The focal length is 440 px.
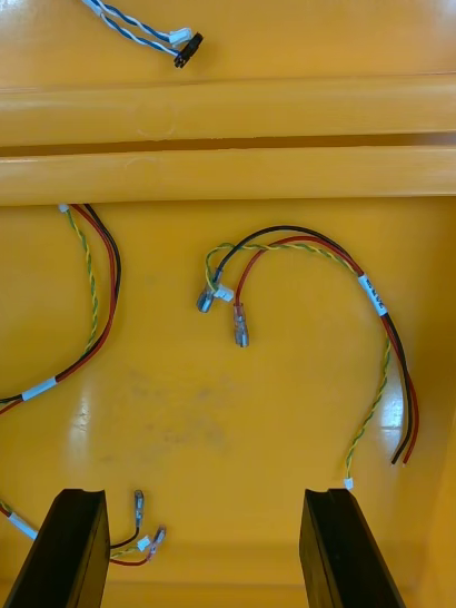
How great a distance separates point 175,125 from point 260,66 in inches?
2.92

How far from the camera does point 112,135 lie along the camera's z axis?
0.419 ft

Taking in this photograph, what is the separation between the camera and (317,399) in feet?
0.795

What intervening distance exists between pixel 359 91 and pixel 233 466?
0.686 feet

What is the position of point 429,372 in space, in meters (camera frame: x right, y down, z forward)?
(0.106, 0.036, 0.237)

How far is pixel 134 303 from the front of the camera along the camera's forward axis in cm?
21.8

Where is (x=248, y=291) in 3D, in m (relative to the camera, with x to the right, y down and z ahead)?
(0.010, -0.006, 0.217)

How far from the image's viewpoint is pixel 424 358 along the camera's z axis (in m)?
0.233

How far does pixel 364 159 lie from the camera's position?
0.432ft

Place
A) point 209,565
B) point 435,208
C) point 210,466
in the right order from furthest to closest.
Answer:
point 209,565
point 210,466
point 435,208

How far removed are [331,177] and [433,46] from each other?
95 millimetres

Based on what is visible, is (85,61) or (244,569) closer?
(85,61)

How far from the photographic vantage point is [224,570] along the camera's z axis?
0.295m

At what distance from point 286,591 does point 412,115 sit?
30.3cm

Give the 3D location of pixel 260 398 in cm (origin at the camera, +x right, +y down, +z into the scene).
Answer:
(1.8, 5.1, 24.1)

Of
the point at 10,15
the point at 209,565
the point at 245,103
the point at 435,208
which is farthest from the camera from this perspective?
the point at 209,565

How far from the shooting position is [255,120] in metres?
0.127

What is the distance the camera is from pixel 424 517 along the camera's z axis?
27.8 centimetres

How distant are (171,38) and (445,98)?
10.5 cm

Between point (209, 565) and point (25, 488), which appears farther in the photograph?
point (209, 565)

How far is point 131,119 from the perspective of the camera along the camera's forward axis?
12.6 cm

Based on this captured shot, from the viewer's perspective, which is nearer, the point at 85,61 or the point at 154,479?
the point at 85,61
